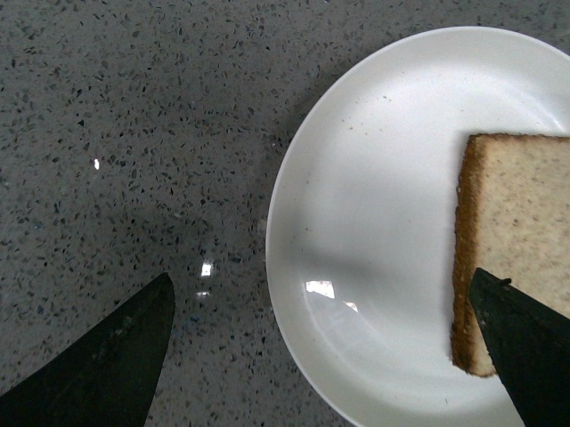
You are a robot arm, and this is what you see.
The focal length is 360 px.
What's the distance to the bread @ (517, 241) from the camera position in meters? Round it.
Roughly 0.16 meters.

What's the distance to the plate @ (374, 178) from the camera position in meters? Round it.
Roughly 0.16 meters.

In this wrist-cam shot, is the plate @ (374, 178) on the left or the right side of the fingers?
right

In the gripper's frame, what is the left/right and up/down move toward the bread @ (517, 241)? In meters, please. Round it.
It's 0.09 meters right and 0.02 meters down in the gripper's frame.

